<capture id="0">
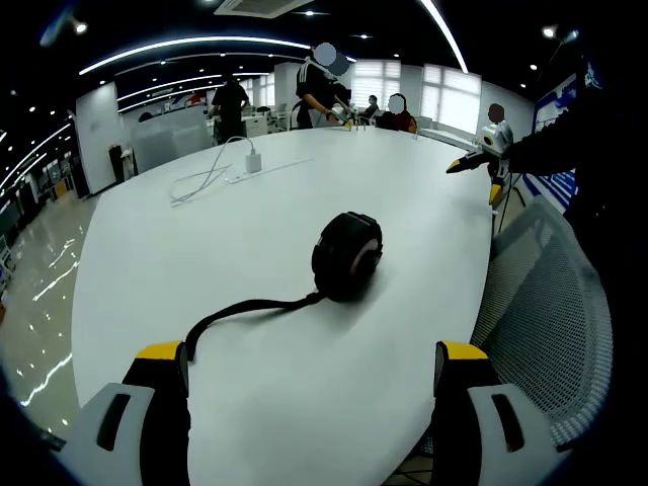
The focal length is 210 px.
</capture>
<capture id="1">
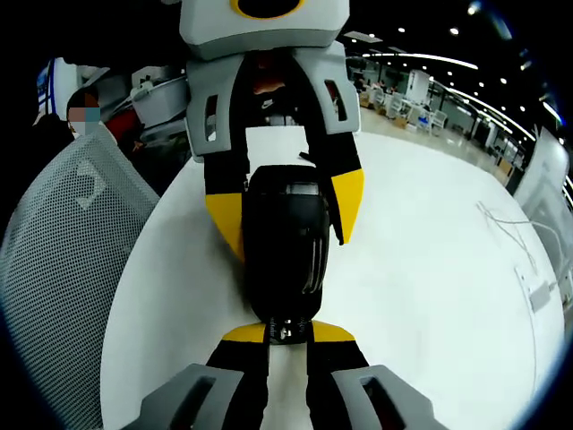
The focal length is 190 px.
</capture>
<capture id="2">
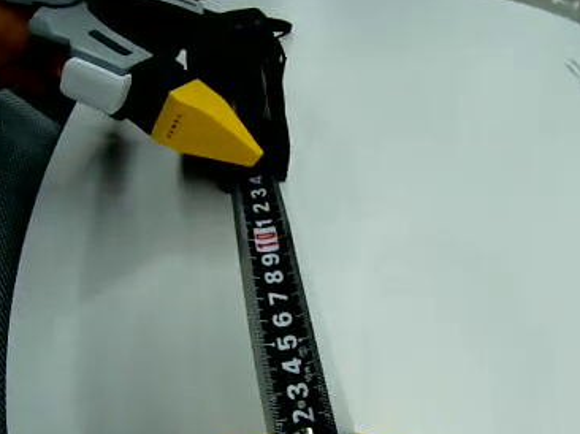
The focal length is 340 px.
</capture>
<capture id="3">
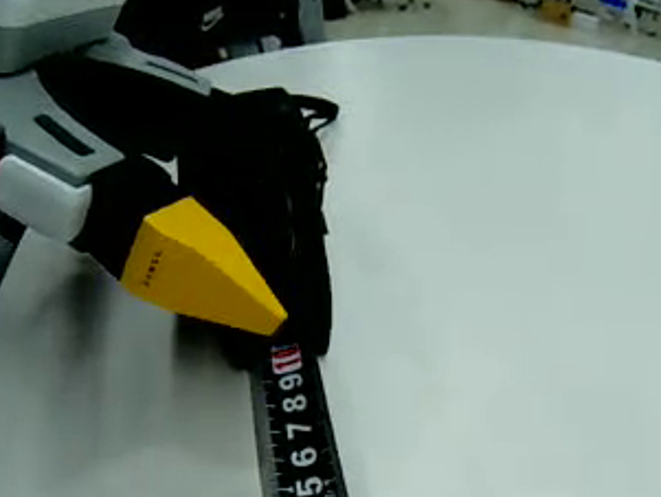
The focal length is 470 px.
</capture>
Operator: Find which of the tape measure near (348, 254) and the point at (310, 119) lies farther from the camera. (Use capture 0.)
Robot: The point at (310, 119)
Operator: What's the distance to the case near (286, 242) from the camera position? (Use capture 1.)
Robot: 9 centimeters
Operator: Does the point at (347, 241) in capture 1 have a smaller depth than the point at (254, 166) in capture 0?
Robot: Yes
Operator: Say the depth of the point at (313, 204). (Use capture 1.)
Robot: 9 centimeters
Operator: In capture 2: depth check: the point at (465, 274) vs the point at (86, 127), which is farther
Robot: The point at (86, 127)
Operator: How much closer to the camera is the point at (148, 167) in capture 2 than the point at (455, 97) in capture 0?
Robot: 299 centimeters
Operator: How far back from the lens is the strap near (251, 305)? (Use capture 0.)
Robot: 20 centimeters
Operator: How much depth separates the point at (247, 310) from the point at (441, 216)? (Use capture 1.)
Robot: 6 centimeters
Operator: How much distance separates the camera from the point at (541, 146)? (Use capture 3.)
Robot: 27 centimeters
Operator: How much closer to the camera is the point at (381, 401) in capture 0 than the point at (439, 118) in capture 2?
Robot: 6 centimeters
